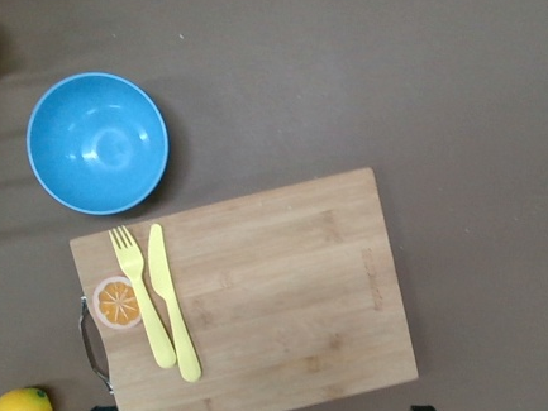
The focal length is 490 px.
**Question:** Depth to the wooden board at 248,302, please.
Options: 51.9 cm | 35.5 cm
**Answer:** 51.9 cm

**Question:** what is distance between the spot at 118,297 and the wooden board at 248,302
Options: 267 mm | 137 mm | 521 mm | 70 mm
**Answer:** 137 mm

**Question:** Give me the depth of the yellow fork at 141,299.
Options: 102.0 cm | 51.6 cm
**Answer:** 51.6 cm

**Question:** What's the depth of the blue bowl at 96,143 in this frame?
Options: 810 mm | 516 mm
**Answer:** 516 mm

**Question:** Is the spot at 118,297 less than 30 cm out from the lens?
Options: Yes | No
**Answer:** No

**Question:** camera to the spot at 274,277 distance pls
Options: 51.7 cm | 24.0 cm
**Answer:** 51.7 cm

